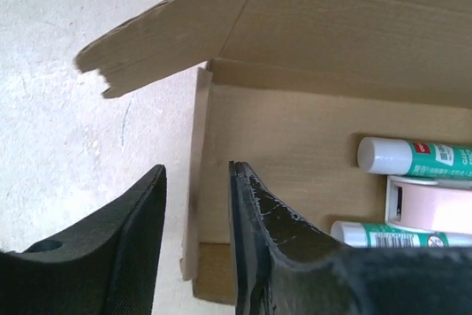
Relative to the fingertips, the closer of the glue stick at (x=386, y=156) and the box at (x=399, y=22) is the box.
